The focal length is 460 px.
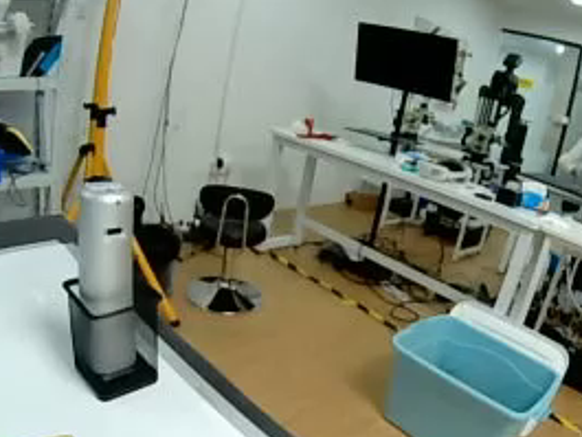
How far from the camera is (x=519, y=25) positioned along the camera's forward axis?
4975 millimetres

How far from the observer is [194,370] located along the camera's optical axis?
0.48 m

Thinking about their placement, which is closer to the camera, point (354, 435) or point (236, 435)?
point (236, 435)

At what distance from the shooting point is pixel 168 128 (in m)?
2.74

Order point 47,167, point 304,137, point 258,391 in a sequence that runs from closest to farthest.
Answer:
point 258,391 < point 47,167 < point 304,137

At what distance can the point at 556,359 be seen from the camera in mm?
1465

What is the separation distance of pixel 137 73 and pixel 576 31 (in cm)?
495.7

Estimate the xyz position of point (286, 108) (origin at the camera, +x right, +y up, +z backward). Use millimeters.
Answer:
(-41, 804, -3336)

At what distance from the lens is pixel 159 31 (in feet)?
8.15

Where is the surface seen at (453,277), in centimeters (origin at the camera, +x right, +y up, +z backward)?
(109.2, -39.5, -297.1)

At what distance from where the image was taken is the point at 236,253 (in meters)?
2.80

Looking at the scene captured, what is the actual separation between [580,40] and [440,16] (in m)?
1.99

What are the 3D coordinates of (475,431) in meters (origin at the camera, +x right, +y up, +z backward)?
(0.562, -0.660, -1.244)

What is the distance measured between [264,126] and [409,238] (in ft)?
4.75

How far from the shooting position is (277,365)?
1.79 meters

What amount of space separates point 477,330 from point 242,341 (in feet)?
3.19

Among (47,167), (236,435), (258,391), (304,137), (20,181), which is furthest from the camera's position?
(304,137)

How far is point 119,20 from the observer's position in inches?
90.37

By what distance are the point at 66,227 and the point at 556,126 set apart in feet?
18.43

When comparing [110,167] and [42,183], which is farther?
[110,167]

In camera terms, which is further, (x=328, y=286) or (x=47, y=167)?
(x=328, y=286)

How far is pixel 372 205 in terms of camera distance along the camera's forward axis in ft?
13.69

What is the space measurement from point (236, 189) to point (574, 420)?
1.75 m
